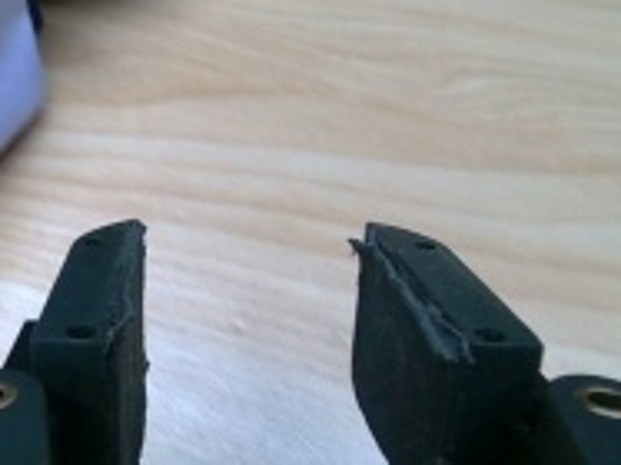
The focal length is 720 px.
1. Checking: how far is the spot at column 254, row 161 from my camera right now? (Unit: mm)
182 mm
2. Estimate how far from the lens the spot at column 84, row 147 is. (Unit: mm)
180 mm
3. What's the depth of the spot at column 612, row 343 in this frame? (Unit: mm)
156 mm
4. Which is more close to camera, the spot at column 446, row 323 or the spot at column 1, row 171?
the spot at column 446, row 323
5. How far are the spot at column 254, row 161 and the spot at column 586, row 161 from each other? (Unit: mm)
82 mm
